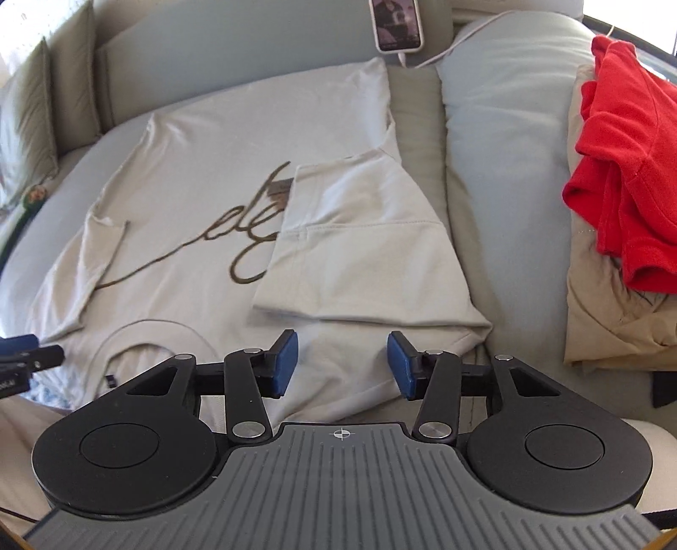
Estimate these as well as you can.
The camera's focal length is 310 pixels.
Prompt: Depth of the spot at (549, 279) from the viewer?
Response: 6.4 inches.

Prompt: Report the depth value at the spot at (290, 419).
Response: 5.6 inches.

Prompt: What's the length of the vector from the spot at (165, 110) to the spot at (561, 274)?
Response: 27.7 inches.

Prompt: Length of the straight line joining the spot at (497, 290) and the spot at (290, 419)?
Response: 5.6 inches.

